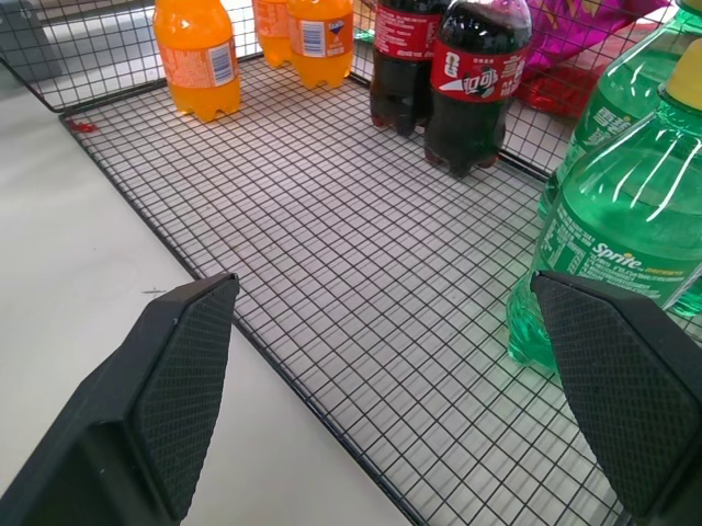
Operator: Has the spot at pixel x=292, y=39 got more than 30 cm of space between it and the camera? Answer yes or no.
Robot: yes
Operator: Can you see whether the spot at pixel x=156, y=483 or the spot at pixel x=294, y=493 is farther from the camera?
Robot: the spot at pixel x=294, y=493
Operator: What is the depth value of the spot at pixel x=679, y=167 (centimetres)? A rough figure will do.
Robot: approx. 14 cm
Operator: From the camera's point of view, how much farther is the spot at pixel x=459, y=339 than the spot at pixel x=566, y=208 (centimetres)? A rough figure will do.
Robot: approx. 7 cm
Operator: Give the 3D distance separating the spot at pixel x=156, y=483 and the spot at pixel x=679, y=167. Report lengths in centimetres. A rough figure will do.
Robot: approx. 17 cm
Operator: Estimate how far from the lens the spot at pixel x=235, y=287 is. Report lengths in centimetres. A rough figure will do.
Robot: approx. 10 cm
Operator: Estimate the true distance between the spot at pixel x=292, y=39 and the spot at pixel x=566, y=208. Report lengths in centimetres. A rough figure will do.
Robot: approx. 33 cm
